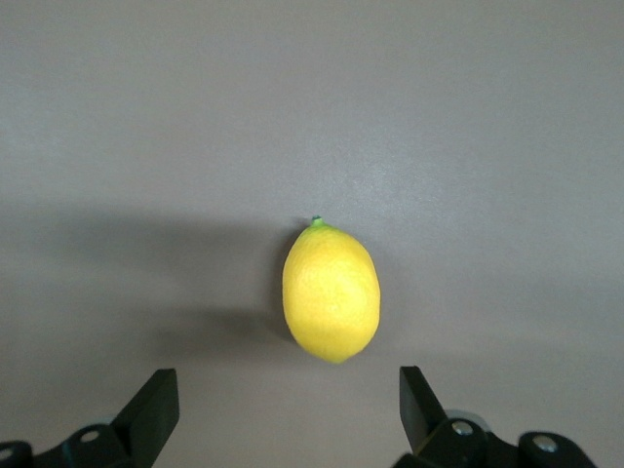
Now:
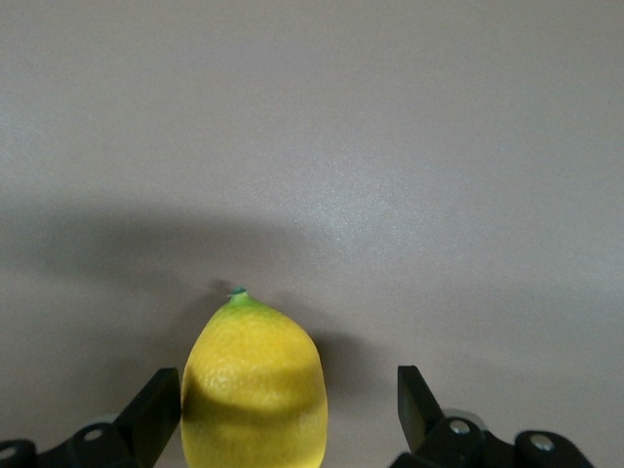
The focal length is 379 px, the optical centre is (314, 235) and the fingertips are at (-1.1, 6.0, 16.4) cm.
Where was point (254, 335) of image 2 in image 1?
[332, 242]
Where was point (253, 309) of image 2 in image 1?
[328, 228]
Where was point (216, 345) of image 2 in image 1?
[308, 249]
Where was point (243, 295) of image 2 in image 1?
[319, 220]
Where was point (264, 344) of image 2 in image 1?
[339, 248]
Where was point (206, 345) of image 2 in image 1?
[300, 250]
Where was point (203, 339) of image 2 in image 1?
[296, 247]
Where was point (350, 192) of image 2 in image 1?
[387, 152]
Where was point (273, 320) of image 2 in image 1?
[342, 234]
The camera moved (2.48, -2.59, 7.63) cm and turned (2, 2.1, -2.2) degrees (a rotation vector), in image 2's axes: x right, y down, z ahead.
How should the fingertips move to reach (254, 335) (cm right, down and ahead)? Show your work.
Same point in image 1: (332, 242)
Lens distortion: small
Corrected for the turn = (332, 242) rotated by (-2, -2.1, 2.2) degrees = (318, 256)
Parallax in y = 256 - 335 = -79 px
Pixels from centre = 256 - 235 = 21 px
Depth = (focal length * move down - pixels from centre * move ahead) / parallax = (379 * (-2.59) - 21 * 7.63) / (-79) = (-981.61 - 160.23) / (-79) = -1141.84 / (-79) = 14.5 cm
Right of the camera = (x - centre x) * depth / focal length = (254 - 314) * 14.5 / 379 = -2.3 cm
Down from the camera = (y - centre y) * depth / focal length = (335 - 235) * 14.5 / 379 = 3.8 cm
From the fingertips = (right, down, depth) - fingertips = (-2.3, 3.8, 14.5) - (-1.1, 6.0, 16.4) = (-1.2, -2.2, -1.9) cm
Between the fingers? no
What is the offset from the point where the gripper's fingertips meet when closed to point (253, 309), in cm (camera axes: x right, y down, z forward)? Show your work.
Same point in image 1: (328, 228)
Lens distortion: small
Corrected for the turn = (328, 228) rotated by (-2, -2.1, 2.2) degrees = (314, 242)
Parallax in y = 242 - 309 = -67 px
Pixels from centre = 242 - 235 = 7 px
Depth = (focal length * move down - pixels from centre * move ahead) / parallax = (379 * (-2.59) - 7 * 7.63) / (-67) = (-981.61 - 53.41) / (-67) = -1035.02 / (-67) = 15.4 cm
Right of the camera = (x - centre x) * depth / focal length = (253 - 314) * 15.4 / 379 = -2.5 cm
Down from the camera = (y - centre y) * depth / focal length = (309 - 235) * 15.4 / 379 = 3.0 cm
From the fingertips = (right, down, depth) - fingertips = (-2.5, 3.0, 15.4) - (-1.1, 6.0, 16.4) = (-1.4, -3.0, -1.0) cm
Between the fingers? no
